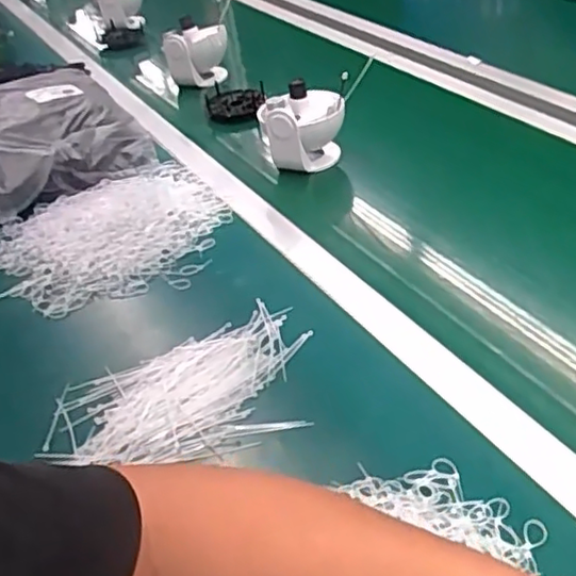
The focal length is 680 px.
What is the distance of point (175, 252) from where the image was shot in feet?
2.620

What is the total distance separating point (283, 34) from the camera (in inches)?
52.47

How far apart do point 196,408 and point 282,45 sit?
3.027 feet

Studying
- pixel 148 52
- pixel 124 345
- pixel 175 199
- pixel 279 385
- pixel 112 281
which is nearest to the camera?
pixel 279 385

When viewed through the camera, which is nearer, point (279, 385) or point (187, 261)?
point (279, 385)

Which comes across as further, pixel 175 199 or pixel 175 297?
pixel 175 199

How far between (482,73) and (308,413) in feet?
2.624

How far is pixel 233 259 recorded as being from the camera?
0.783m

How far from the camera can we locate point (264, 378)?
624 millimetres

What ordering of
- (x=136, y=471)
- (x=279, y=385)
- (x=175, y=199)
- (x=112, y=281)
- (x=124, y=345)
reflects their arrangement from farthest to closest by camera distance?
(x=175, y=199) → (x=112, y=281) → (x=124, y=345) → (x=279, y=385) → (x=136, y=471)

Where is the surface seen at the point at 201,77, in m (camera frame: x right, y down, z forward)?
(-0.146, -0.369, 1.195)

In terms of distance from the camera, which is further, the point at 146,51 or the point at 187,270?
the point at 146,51

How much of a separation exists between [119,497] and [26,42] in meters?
1.235

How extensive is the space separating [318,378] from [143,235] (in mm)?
317

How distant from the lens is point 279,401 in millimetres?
603

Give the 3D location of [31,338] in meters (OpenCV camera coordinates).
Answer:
(-0.260, 0.050, 0.739)

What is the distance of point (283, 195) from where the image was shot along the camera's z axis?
38.19 inches

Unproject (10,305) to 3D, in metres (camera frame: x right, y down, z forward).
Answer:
(-0.295, 0.017, 0.775)

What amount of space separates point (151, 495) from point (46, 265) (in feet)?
1.664

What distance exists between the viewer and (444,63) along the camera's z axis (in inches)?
45.87

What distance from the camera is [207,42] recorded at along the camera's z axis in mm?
1168

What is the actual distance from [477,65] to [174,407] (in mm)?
854

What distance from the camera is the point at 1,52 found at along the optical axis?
1.364 meters
